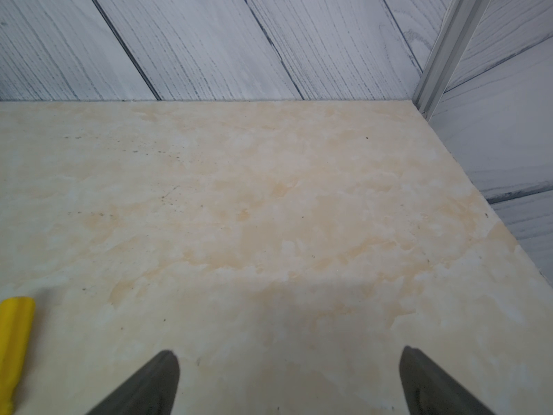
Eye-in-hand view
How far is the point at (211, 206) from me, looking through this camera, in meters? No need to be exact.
0.23 m.
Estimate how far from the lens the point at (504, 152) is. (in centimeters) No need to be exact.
27 cm.
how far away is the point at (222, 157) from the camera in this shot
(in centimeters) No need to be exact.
28 cm.
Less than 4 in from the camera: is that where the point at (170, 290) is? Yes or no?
No.
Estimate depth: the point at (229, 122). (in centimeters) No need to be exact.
33 cm.
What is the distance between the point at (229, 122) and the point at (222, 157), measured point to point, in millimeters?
72 mm.
